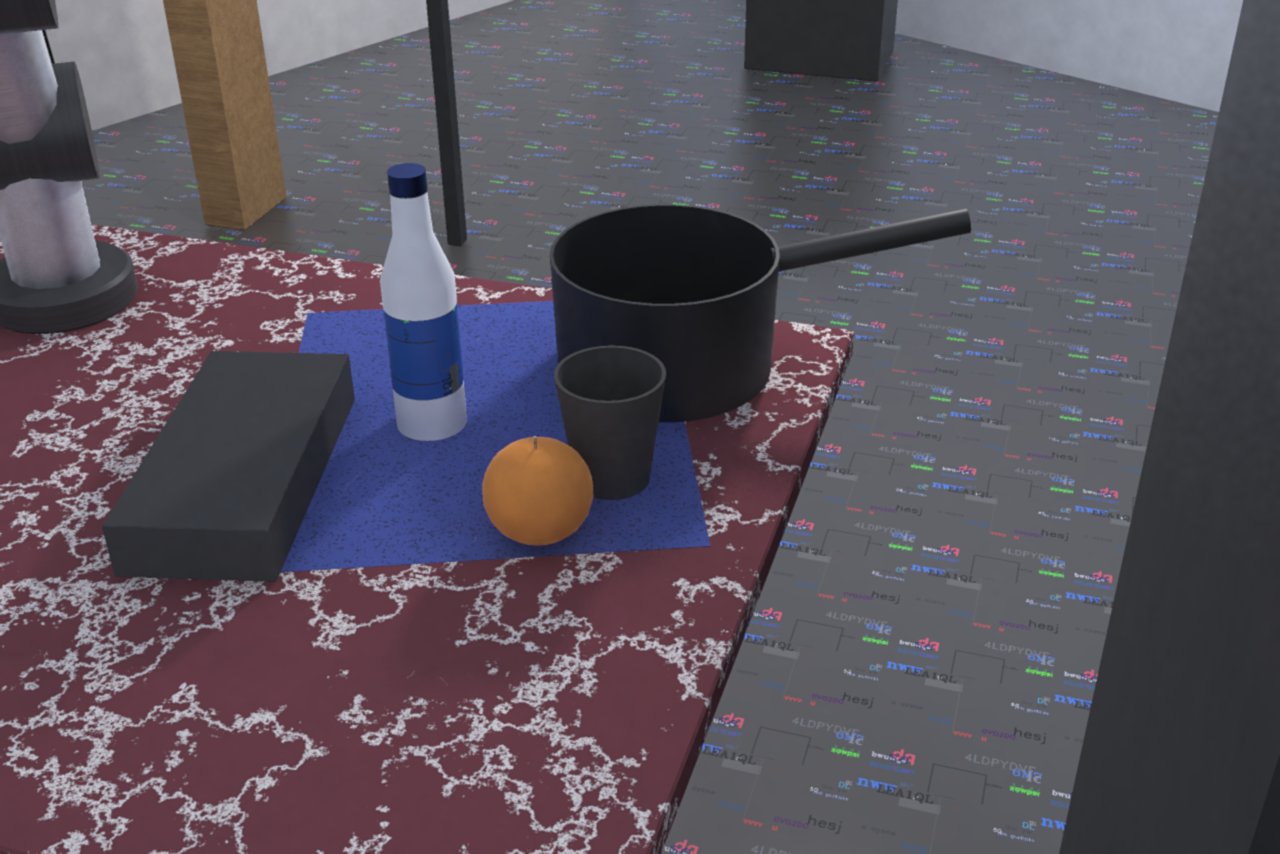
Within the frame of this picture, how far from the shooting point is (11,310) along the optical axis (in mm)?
1376

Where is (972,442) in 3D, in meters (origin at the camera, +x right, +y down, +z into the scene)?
(0.583, 0.027, 2.553)

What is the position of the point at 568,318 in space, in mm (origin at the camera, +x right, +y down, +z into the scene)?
(-61, -93, 1241)

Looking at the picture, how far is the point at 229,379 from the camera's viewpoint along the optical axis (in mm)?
1222

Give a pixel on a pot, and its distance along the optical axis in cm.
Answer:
(696, 267), 137.5 cm

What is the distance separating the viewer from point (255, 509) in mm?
1066

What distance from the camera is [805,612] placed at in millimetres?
2171

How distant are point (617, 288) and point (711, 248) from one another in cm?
9.7

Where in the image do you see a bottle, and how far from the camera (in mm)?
(421,316), 1164 mm

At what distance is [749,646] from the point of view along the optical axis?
2108mm

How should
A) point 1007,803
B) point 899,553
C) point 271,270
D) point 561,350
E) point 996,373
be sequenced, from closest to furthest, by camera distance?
point 561,350
point 271,270
point 1007,803
point 899,553
point 996,373

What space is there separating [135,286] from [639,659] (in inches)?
29.09

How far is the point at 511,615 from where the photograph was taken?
3.402ft

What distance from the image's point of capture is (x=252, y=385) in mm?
1214

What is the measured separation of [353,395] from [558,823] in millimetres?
523

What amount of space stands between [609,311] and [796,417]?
19.0cm

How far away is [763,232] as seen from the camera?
1.299 metres

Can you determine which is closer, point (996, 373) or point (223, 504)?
point (223, 504)

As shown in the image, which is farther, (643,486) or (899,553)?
(899,553)
